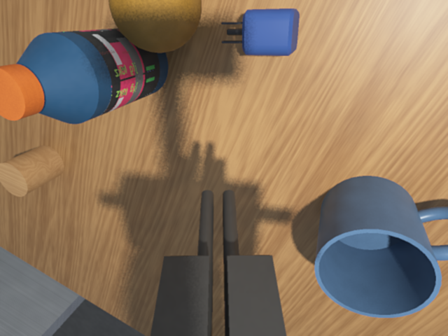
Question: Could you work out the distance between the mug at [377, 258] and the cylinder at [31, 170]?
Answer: 0.369 metres.

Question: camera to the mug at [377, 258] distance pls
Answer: 0.275 metres.

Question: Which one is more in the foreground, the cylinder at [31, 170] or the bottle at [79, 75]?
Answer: The bottle.

